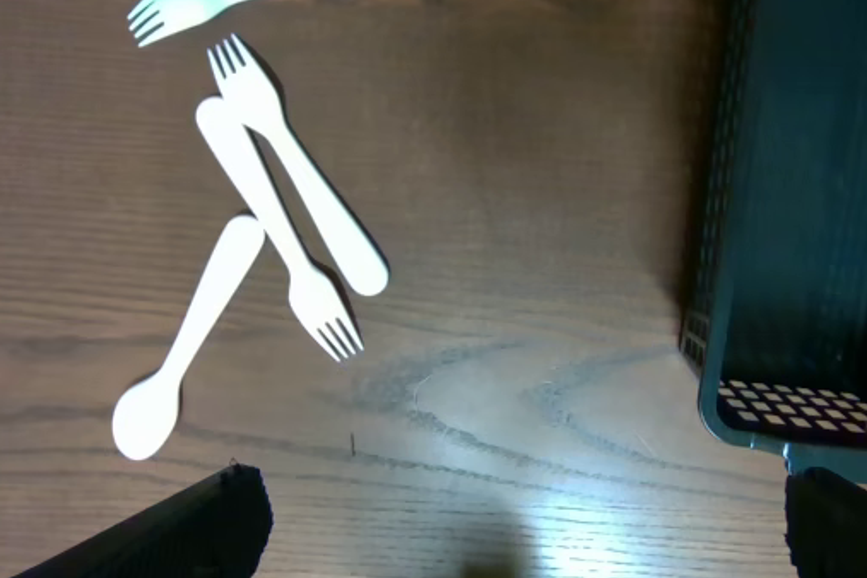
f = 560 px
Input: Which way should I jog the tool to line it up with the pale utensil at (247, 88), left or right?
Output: From what I can see, left.
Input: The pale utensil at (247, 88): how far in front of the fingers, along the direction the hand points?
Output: Roughly 25.1 cm.
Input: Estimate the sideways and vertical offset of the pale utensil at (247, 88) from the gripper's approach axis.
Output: Shift 14.9 cm to the left and 4.3 cm up.
